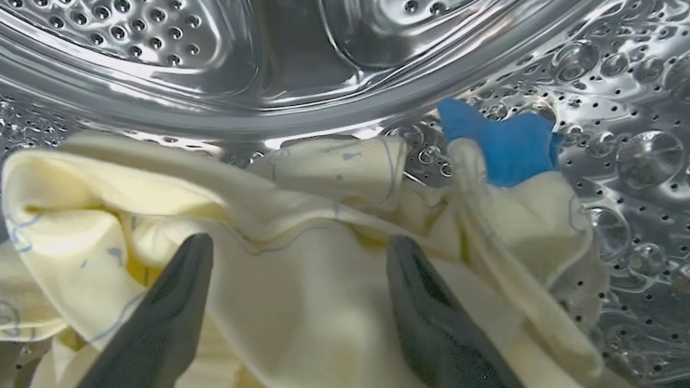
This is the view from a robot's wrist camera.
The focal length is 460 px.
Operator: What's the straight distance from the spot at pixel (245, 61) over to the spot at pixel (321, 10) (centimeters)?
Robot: 5.8 cm
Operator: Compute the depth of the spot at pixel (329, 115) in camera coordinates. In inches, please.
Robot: 12.6 in
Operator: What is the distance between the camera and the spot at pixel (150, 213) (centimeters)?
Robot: 13.7 cm
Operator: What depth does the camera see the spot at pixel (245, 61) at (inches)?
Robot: 11.7 in
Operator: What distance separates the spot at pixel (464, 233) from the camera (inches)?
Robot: 6.4 in
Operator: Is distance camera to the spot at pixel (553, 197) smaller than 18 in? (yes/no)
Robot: Yes
